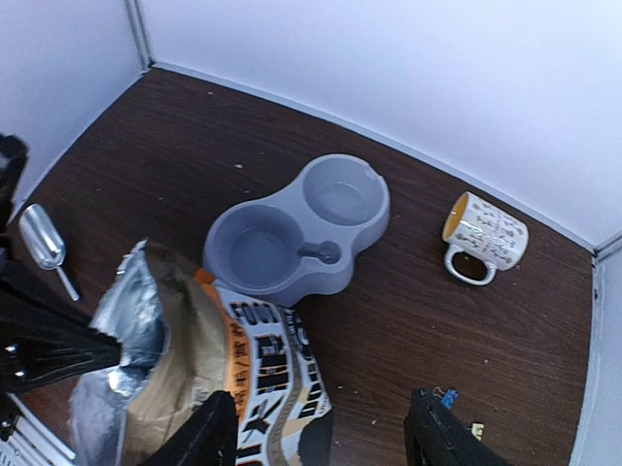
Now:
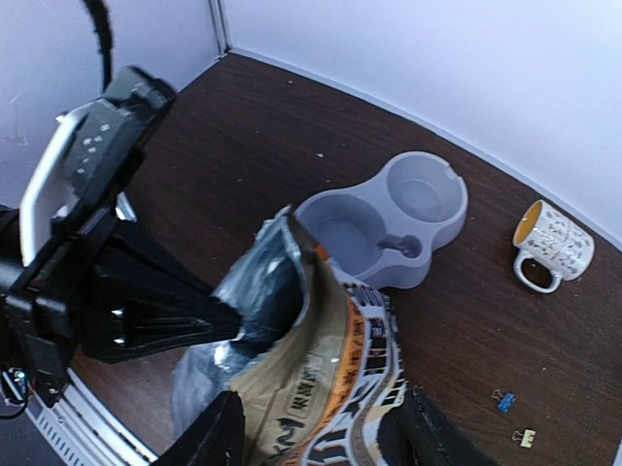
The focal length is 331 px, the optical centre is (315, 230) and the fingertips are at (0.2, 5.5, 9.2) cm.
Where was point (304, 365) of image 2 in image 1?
[195, 387]
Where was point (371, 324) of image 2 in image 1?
[260, 343]
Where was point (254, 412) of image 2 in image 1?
[155, 433]
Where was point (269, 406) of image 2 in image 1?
[167, 428]
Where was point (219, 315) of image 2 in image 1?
[97, 344]
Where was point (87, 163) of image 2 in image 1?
out of view
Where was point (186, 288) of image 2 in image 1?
[64, 322]
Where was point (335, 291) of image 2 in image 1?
[210, 316]
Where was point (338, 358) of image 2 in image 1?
[223, 380]
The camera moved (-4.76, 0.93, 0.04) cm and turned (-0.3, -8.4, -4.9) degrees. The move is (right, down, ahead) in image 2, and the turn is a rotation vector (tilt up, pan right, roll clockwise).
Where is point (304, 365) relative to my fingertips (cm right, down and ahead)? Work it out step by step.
Same point in image 1: (195, 387)
Lens distortion: too large to triangulate
Depth ≈ 17.5 cm
Right of the camera ≈ -0.6 cm
Down from the camera ≈ 7.6 cm
From the fingertips = (right, down, depth) − fingertips = (-0.6, 7.6, 17.5) − (0.2, 5.5, 9.2) = (-0.8, 2.1, 8.3) cm
Between the fingers? no
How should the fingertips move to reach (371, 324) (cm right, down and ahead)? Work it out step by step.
Same point in image 1: (260, 343)
Lens distortion: too large to triangulate
Depth ≈ 21.1 cm
Right of the camera ≈ 3.7 cm
Down from the camera ≈ 6.2 cm
From the fingertips = (right, down, depth) − fingertips = (3.7, 6.2, 21.1) − (0.2, 5.5, 9.2) = (3.5, 0.7, 11.9) cm
Between the fingers? no
